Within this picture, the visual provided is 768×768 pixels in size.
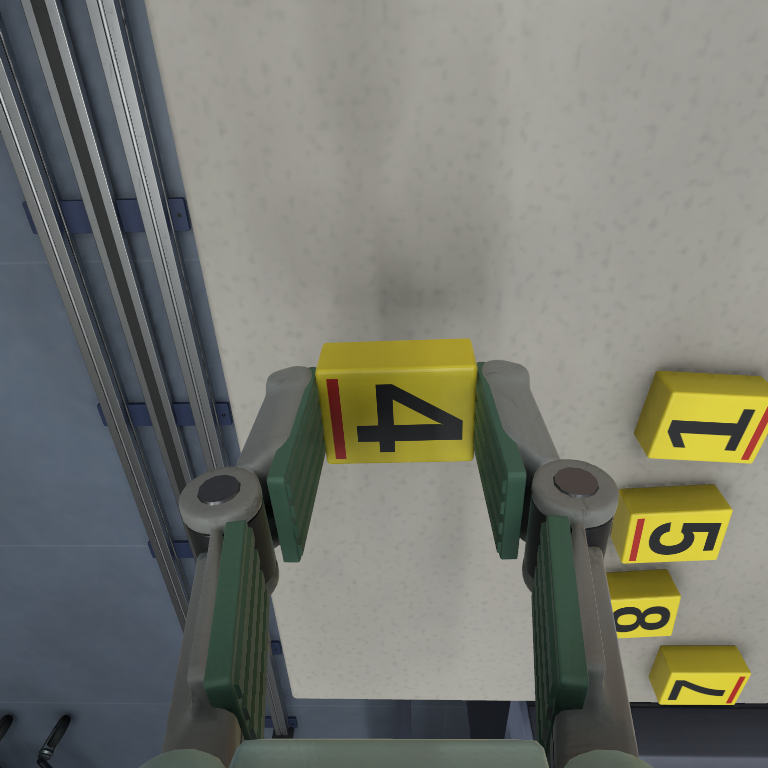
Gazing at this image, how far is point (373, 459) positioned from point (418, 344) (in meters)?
0.033

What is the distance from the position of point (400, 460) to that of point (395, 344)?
1.23 inches

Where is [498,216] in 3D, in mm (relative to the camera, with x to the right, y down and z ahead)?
(37, -54, 176)

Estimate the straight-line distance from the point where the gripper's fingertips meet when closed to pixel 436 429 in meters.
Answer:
0.012

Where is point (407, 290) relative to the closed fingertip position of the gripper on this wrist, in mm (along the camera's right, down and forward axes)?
(5, -45, 54)

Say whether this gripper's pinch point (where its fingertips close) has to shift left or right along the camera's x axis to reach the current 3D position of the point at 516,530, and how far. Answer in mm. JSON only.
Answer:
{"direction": "right", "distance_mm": 23}

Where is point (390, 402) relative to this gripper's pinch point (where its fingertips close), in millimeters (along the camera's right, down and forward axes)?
(-2, -8, 3)

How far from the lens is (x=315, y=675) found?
317mm

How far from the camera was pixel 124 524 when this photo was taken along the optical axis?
1.454 metres

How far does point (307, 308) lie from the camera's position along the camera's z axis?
0.639 feet

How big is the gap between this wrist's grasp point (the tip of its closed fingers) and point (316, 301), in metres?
0.076

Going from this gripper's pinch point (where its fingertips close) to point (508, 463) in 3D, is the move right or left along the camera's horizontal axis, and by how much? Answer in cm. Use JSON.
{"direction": "right", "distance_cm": 2.1}

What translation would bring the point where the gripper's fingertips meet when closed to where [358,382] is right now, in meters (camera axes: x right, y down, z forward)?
(-0.010, -0.013, 0.000)

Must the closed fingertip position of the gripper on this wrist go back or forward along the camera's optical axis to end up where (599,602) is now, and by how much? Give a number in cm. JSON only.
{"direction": "back", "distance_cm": 4.9}

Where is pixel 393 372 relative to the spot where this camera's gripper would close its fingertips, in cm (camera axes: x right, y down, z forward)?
(-0.1, -1.5, -0.2)

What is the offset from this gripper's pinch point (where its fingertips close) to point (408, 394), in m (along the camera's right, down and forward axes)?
(0.003, -0.010, 0.002)

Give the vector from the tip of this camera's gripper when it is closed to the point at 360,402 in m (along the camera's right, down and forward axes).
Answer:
(-0.009, -0.008, 0.003)

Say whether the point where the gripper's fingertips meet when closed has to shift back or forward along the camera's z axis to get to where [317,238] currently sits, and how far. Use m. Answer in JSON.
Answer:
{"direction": "forward", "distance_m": 0.046}

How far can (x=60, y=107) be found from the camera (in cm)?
90.3

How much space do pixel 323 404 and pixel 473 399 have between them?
3.8 centimetres
